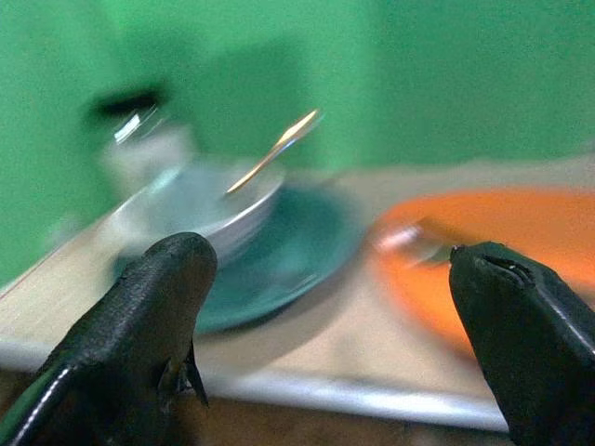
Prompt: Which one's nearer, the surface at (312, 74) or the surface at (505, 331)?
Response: The surface at (505, 331)

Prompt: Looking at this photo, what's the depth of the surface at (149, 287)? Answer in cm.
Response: Approx. 7.0 centimeters

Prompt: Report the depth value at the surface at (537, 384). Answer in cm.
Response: Approx. 6.7 centimeters

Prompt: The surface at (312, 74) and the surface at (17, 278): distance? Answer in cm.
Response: Approx. 40.6 centimeters

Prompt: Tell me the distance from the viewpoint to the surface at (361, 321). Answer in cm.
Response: Approx. 26.5 centimeters

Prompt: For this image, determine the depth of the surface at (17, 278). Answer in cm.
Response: Approx. 41.6 centimeters

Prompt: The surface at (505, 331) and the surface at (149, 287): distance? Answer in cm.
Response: Approx. 7.0 centimeters

